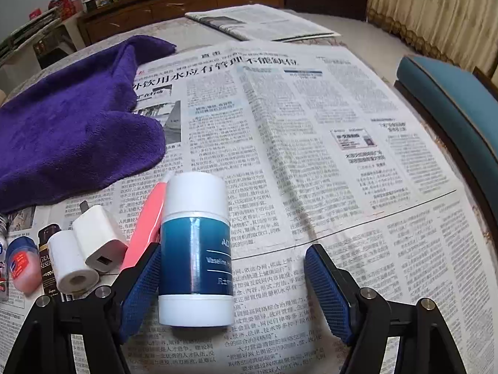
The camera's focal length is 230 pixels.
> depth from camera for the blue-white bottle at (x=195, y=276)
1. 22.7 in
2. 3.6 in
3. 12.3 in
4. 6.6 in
2
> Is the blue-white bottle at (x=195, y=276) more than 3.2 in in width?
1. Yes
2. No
2
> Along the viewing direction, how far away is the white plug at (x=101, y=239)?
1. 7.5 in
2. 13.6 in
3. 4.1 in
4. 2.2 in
3
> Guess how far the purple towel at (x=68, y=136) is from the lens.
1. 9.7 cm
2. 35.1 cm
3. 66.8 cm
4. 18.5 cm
4
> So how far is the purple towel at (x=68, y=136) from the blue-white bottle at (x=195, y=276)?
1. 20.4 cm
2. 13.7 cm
1
